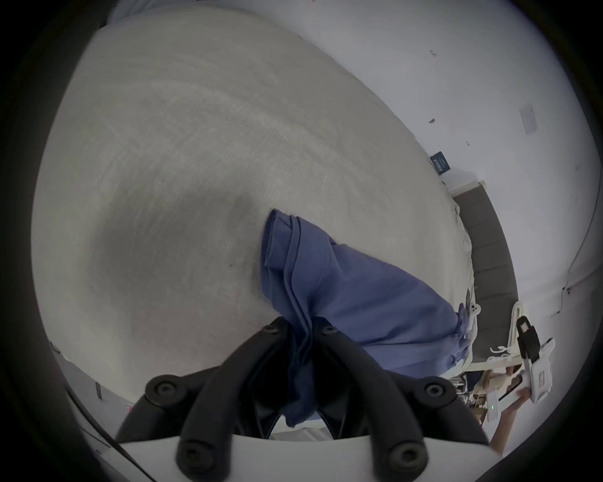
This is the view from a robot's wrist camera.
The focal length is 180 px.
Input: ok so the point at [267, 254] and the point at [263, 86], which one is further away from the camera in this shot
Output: The point at [263, 86] is the more distant one.
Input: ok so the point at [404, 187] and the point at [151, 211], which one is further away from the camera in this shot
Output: The point at [404, 187] is the more distant one.
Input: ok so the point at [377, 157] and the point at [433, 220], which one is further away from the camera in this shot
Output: The point at [433, 220] is the more distant one.
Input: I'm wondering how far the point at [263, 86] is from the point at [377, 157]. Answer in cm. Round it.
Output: 22 cm or so.
